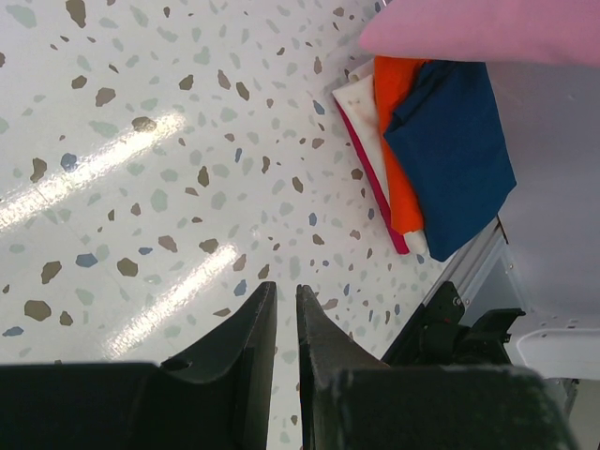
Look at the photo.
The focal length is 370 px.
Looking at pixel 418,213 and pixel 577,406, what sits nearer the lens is pixel 418,213.
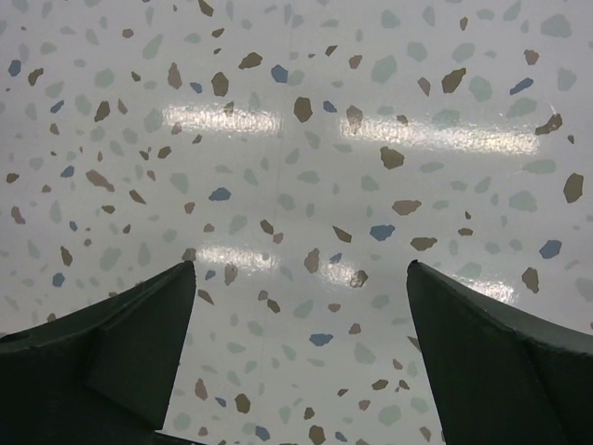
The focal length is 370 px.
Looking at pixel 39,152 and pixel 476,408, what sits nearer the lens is pixel 476,408.
